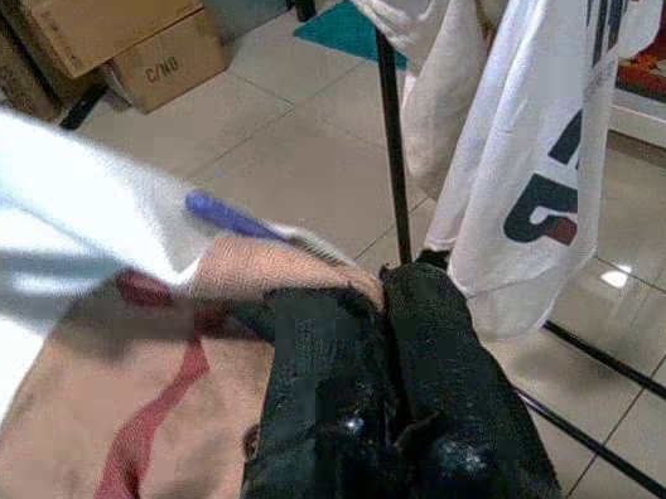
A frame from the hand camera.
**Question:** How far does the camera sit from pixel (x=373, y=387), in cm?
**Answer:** 6.1

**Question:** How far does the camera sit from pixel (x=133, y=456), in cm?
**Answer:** 12.7

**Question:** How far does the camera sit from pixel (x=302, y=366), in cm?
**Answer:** 6.5

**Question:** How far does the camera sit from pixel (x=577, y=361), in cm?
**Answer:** 85.6

